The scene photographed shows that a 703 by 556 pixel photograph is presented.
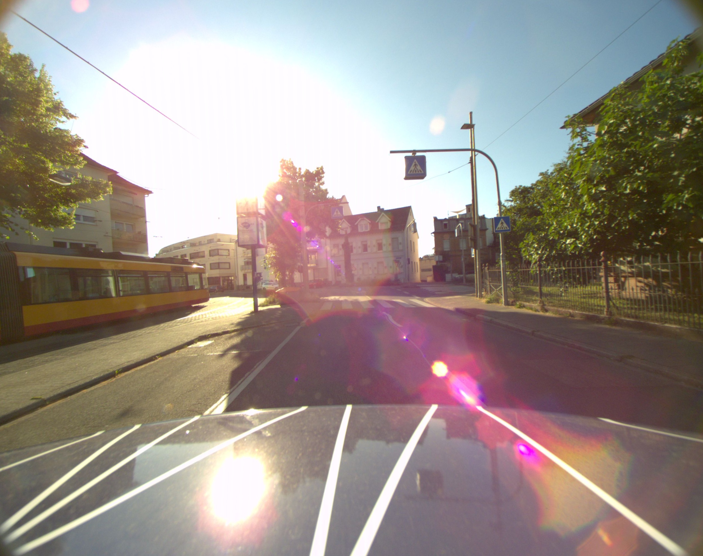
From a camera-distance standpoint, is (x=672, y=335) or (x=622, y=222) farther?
(x=622, y=222)

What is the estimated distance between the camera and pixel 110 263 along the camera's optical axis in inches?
441

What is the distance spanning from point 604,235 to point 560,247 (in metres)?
1.16

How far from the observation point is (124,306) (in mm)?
11643

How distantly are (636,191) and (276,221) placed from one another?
18.2m

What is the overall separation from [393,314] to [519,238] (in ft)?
21.2

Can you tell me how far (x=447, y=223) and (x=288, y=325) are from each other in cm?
4108

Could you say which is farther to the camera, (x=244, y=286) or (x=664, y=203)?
(x=244, y=286)

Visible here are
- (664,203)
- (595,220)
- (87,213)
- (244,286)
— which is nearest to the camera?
(664,203)

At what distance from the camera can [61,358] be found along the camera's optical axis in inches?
254

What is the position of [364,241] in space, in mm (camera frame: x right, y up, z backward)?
(2143, 6002, -41994)

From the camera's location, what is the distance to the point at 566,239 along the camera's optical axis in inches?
312

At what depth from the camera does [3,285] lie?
24.7 feet

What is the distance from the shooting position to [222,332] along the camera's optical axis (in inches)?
316

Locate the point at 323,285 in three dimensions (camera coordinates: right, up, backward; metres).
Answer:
(-4.66, -1.18, -41.39)

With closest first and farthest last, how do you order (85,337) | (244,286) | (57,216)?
1. (85,337)
2. (57,216)
3. (244,286)

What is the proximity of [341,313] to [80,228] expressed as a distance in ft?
89.5

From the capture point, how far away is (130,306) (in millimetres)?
11985

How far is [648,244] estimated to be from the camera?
18.7ft

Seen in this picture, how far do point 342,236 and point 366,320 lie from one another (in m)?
34.8

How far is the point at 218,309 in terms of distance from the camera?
16794 mm

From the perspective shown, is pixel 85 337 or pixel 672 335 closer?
pixel 672 335

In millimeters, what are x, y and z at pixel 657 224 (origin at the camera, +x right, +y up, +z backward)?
(6416, 1112, -5358)
